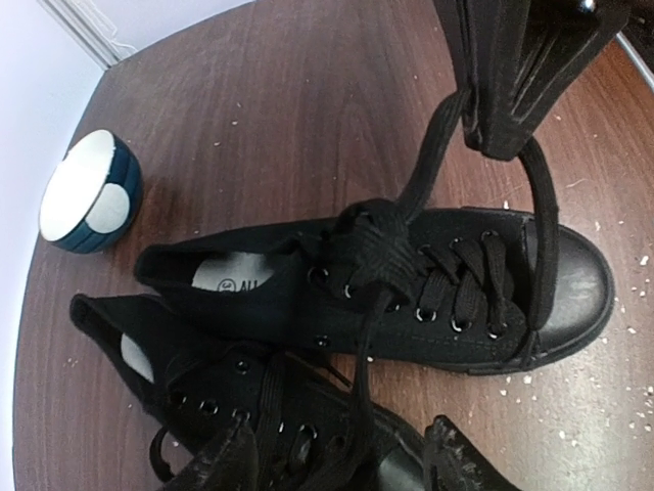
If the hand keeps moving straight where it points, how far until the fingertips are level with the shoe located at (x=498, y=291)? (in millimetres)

Measured along the approach axis, the fingertips are short of the shoe located at (x=498, y=291) by 55 millimetres.

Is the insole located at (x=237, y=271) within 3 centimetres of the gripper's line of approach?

No.

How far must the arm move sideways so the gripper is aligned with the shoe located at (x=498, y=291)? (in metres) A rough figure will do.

I need to move sideways to line up with the shoe located at (x=498, y=291), and the move is 0.07 metres to the right.

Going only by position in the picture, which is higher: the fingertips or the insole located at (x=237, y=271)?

In the picture, the insole located at (x=237, y=271) appears higher than the fingertips.

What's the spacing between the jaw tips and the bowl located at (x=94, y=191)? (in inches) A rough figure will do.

Straight-line range from the fingertips to the bowl located at (x=94, y=191): 10 inches.

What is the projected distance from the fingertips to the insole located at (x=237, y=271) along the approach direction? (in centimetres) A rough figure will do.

Measured along the approach axis, the fingertips are short of the insole located at (x=237, y=271) by 12 centimetres.

